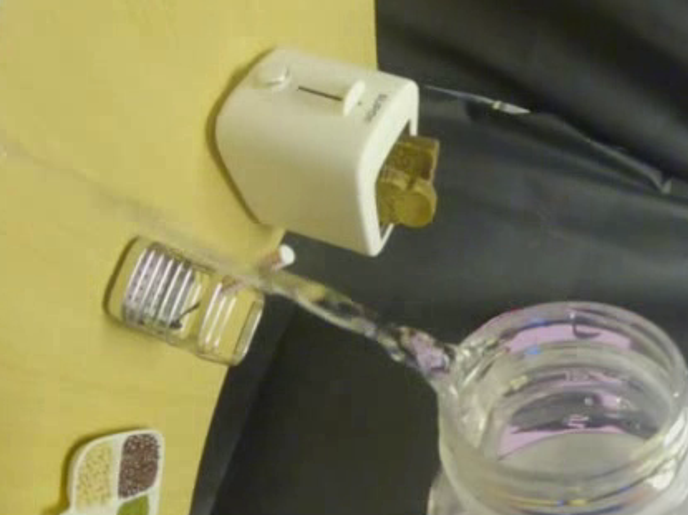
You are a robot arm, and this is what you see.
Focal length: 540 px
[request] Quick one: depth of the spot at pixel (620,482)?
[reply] 2.6 inches
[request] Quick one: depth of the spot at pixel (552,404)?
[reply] 3.2 inches
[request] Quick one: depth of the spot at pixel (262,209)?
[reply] 24.3 inches
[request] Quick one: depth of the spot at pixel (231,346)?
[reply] 18.4 inches
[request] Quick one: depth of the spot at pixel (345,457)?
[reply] 29.8 inches
